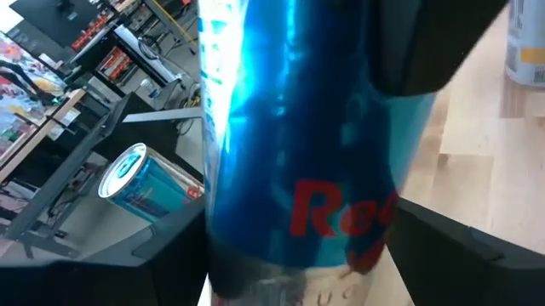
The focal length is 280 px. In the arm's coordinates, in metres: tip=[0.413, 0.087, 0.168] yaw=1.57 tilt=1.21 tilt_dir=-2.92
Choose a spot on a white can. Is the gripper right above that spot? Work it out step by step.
White can: at (524, 59)
Going straight down, the gripper lands: below the image
Error right in the image ≈ 0.174 m
Error up in the image ≈ 0.168 m
Image right, in the arm's axes = (cos(yaw), sin(yaw)) = (cos(1.57), sin(1.57)) = (0.001, 1.000)
Image up, in the arm's axes = (-sin(yaw), cos(yaw)) = (-1.000, 0.001)
Move = error right · image right + error up · image up = 0.174 · (0.001, 1.000) + 0.168 · (-1.000, 0.001) = (-0.168, 0.174) m
Goal = tip + move = (0.413, 0.087) + (-0.168, 0.174) = (0.245, 0.261) m
Length of the move = √((-0.168)² + 0.174²) = 0.242 m
Lined up (within 0.02 m)? 0.242 ≥ 0.02, so no
